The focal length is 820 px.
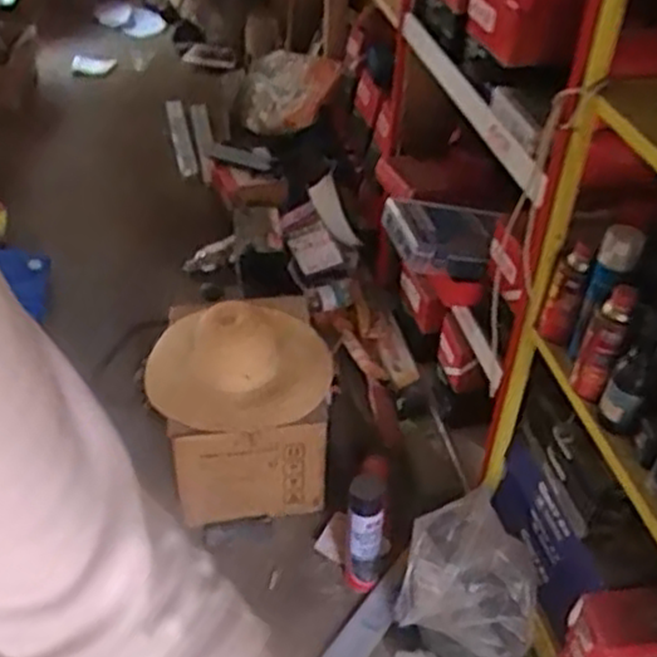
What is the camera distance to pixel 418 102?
66.25 inches

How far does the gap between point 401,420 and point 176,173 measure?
1.27 m

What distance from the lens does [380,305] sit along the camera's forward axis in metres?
2.08

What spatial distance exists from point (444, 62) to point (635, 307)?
662mm

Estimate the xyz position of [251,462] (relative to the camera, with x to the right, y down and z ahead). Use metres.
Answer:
(-0.145, 0.255, 1.556)

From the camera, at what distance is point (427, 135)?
5.595 ft

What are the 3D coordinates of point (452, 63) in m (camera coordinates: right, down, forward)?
(0.226, -0.481, 1.483)

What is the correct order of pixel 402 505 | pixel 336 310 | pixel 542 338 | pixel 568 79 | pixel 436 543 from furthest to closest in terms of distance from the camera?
1. pixel 336 310
2. pixel 402 505
3. pixel 436 543
4. pixel 542 338
5. pixel 568 79

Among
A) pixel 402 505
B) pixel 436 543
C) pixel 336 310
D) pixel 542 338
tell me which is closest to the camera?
pixel 542 338

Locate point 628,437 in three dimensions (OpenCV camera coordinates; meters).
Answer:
(0.399, 0.145, 1.079)

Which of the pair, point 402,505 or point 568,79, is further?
point 402,505

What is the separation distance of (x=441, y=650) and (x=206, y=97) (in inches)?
81.07

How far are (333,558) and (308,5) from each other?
1.92 m

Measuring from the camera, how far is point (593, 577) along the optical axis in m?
1.28

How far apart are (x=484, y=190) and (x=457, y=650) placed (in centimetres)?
88.2

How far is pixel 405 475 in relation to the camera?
1773mm

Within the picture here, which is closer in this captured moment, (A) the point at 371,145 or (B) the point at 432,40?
(B) the point at 432,40

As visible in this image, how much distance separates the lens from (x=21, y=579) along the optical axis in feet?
1.02

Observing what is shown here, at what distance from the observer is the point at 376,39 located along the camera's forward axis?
2.05 m

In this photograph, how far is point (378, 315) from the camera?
6.685 ft

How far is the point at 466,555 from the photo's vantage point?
1.38 metres

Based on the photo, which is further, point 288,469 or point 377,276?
point 377,276

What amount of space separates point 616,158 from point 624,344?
266 mm
